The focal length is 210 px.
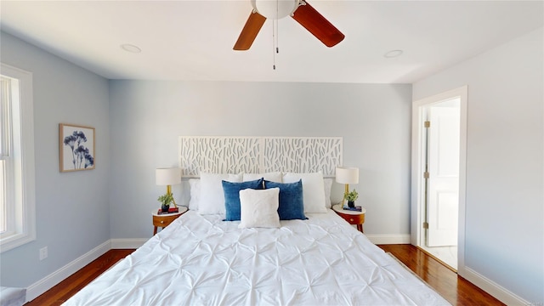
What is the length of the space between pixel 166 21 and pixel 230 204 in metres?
1.72

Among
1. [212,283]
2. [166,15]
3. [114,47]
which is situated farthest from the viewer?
[114,47]

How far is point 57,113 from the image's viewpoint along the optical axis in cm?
220

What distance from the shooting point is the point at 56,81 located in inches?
86.0

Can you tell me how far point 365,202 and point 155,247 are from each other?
8.96 ft

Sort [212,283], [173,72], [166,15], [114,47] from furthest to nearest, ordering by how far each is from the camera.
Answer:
[173,72], [114,47], [166,15], [212,283]

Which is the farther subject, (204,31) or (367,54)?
(367,54)

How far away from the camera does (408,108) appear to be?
3.08 meters

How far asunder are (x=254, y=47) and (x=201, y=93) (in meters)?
1.32

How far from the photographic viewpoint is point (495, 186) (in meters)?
2.00

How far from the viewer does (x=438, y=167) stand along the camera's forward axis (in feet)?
9.62

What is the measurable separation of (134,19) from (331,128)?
250cm

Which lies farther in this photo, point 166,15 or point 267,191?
point 267,191

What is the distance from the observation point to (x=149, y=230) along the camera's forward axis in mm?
2982

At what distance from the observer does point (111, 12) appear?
147 centimetres

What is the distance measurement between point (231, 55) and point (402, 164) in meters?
2.79

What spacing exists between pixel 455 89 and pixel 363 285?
2.45 metres

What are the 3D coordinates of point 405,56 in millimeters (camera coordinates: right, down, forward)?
(1373, -996, 2158)

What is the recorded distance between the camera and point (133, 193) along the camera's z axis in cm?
297

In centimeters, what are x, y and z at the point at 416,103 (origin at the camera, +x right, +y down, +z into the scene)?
(205, -70, 296)

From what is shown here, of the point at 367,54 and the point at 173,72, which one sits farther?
the point at 173,72

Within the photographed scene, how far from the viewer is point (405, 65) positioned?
2.40 meters

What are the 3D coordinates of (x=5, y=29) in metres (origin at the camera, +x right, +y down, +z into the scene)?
(-2.14, -0.99, 1.68)
